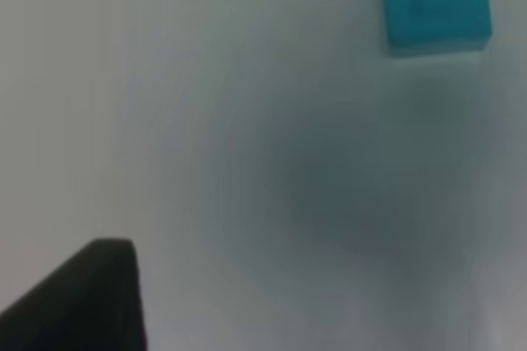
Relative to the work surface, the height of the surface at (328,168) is 0.0 cm.
